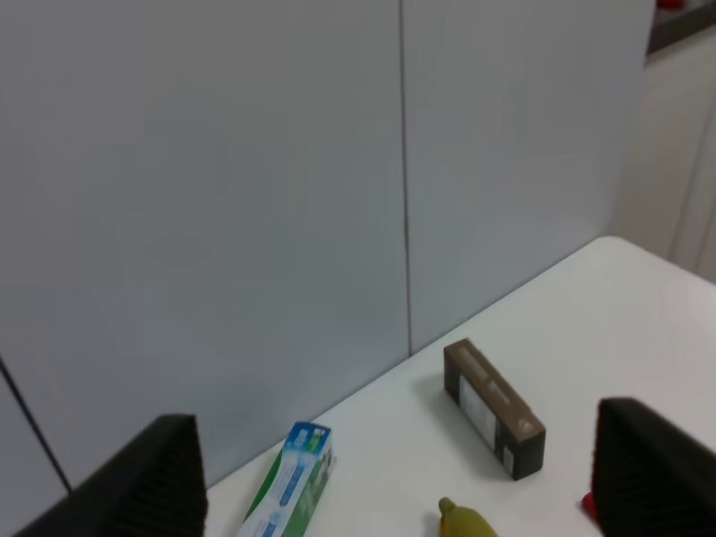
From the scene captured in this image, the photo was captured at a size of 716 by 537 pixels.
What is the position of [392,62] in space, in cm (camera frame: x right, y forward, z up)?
(2.5, 61.4, 18.9)

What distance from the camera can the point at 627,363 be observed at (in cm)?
84.4

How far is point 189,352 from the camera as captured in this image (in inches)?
24.47

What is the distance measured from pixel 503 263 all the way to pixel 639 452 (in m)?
0.831

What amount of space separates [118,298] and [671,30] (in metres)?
0.973

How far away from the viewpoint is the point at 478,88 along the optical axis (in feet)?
2.321

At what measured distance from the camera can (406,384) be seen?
827 millimetres

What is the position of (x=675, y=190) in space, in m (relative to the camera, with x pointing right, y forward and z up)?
(0.651, 1.435, 0.171)

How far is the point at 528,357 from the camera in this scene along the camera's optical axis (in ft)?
2.813

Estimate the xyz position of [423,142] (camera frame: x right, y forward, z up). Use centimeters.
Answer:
(6.0, 69.0, 13.2)

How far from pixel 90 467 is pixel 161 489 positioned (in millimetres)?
574

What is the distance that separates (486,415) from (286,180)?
1.075 ft

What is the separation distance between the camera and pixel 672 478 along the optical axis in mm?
91

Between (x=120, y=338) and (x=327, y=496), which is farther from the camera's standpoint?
(x=327, y=496)

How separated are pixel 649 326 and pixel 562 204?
199 mm

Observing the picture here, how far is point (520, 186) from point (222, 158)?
1.428 feet

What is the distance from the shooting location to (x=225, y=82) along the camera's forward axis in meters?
0.517

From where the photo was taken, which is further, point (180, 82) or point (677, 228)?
point (677, 228)

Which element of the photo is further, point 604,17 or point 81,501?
point 604,17

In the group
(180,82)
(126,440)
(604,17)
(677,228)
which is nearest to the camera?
(180,82)

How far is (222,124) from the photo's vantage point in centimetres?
53.1

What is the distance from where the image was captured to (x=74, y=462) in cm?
59.6

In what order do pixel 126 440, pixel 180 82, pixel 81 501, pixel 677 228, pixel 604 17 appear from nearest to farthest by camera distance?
pixel 81 501
pixel 180 82
pixel 126 440
pixel 604 17
pixel 677 228
